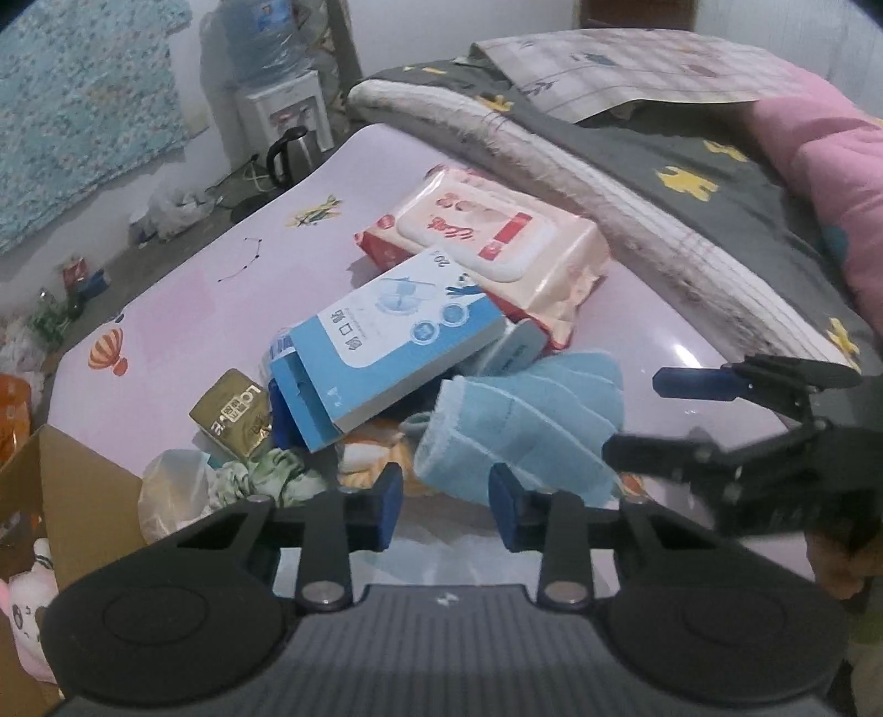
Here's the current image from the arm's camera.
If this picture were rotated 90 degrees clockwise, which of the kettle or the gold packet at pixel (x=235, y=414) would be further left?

the gold packet

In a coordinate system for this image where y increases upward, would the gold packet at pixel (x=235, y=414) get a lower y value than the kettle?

yes

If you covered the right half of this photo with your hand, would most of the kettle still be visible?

yes

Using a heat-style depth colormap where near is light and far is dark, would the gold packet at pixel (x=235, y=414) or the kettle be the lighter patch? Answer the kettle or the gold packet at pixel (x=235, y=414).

the gold packet

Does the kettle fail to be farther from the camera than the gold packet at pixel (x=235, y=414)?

no

